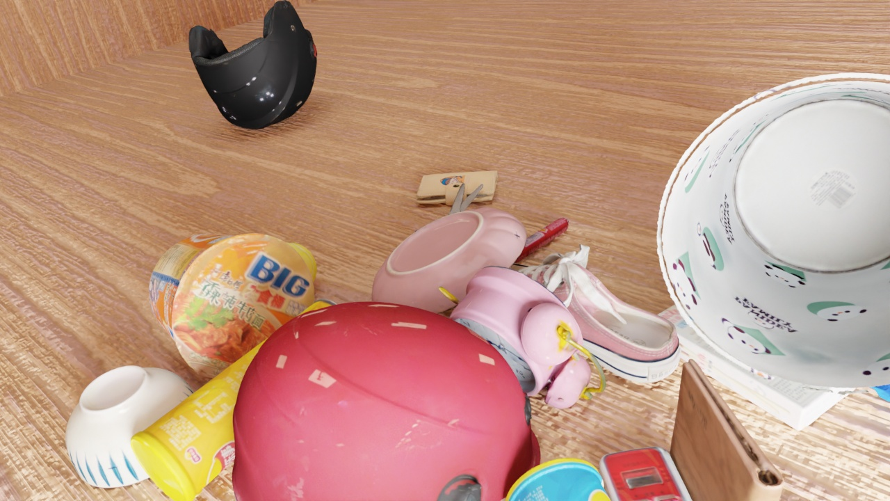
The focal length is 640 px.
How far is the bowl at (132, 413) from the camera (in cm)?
58.4
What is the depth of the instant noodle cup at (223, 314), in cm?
66.7
